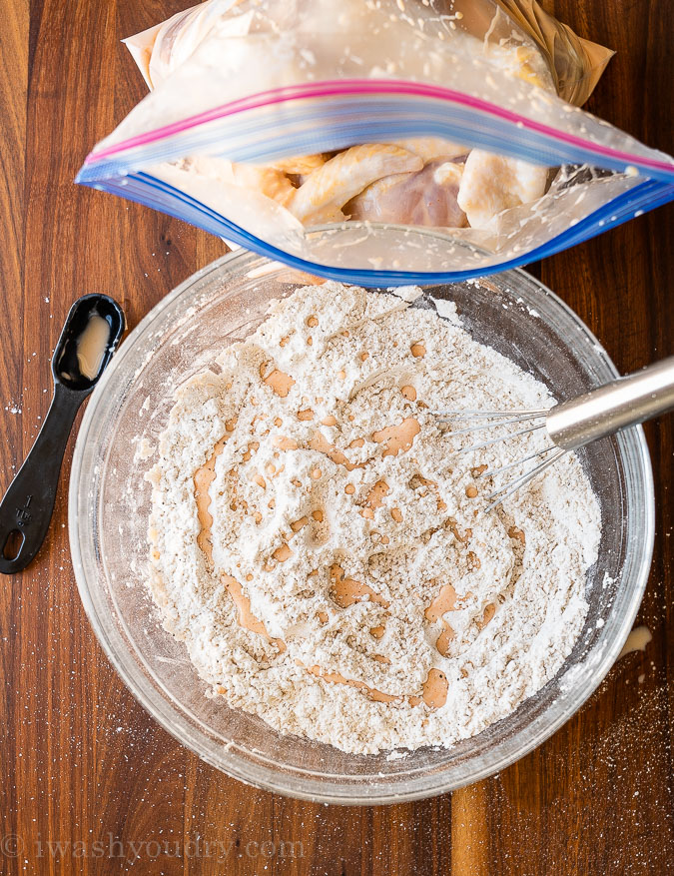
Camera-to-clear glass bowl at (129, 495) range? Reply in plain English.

The camera is 0.465 meters from the clear glass bowl at (129, 495).

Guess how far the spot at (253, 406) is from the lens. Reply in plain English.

Maybe 0.452 meters.

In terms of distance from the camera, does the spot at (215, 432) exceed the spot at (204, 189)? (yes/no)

Yes.

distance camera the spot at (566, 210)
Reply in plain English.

Depth: 0.376 meters.

